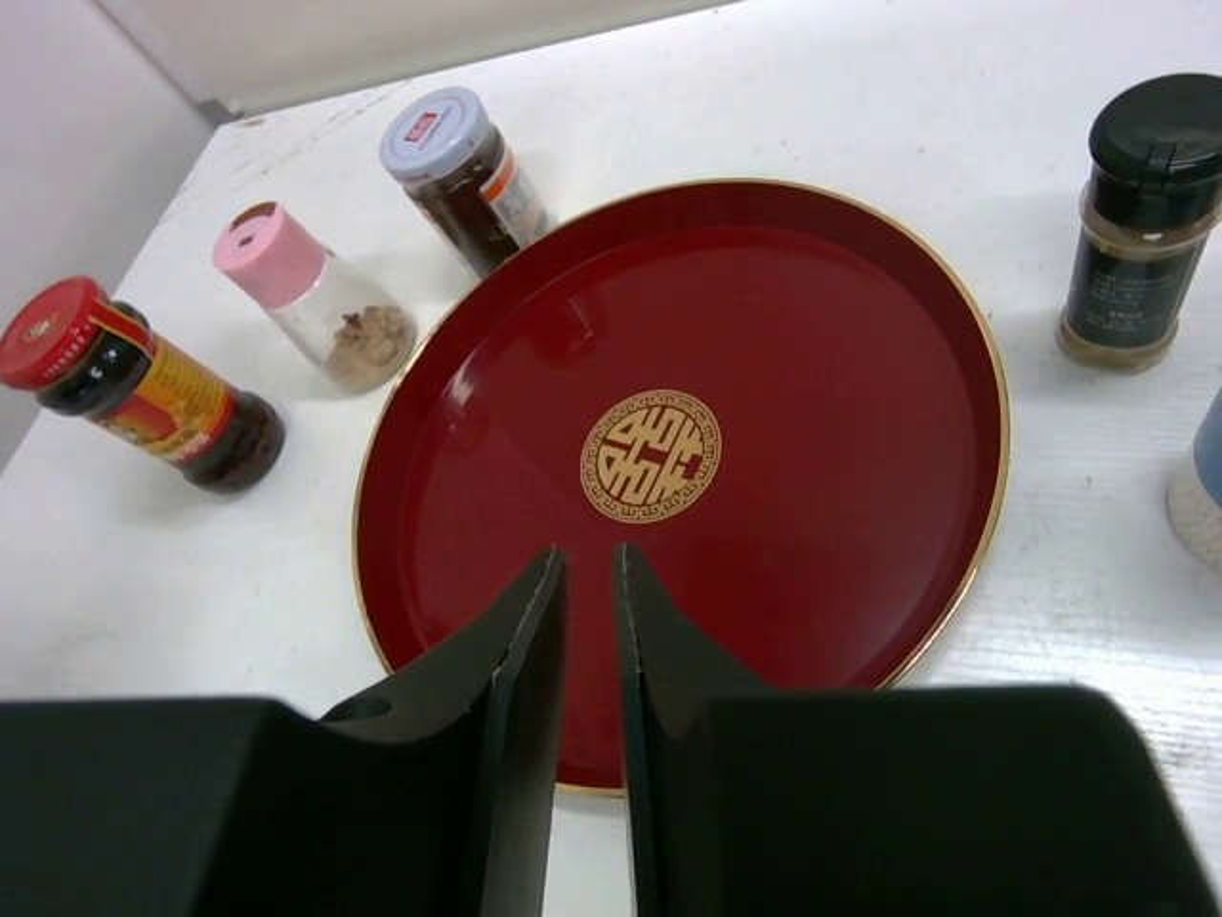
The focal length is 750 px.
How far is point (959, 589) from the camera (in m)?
0.253
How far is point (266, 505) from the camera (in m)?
0.446
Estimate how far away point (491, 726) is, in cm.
6.8
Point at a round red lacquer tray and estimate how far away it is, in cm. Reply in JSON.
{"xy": [732, 377], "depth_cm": 35.7}
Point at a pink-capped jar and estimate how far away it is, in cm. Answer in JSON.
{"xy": [340, 319], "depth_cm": 42.2}
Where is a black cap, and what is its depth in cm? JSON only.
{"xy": [1156, 138], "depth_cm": 21.7}
